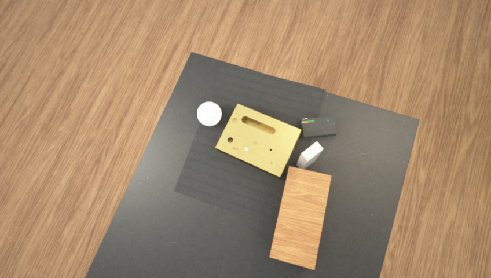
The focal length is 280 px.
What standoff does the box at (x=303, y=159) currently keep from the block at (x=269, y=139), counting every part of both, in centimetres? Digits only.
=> 2.4
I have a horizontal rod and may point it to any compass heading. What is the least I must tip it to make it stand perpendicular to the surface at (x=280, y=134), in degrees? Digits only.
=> 90
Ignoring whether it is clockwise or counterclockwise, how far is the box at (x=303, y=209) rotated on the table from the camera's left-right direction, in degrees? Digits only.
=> 76
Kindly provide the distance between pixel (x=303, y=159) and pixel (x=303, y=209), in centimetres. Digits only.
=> 12.1
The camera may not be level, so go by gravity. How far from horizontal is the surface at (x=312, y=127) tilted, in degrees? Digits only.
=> 0
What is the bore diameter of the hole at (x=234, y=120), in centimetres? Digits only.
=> 1.4
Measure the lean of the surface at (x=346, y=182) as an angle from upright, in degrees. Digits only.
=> 90
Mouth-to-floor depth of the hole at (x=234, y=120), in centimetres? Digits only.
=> 0.6
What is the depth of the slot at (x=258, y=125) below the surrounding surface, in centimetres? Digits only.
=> 2.9
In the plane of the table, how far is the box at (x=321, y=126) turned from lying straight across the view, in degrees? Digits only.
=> 4
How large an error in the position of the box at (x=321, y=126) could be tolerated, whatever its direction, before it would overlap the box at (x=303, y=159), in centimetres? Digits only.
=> 4.7
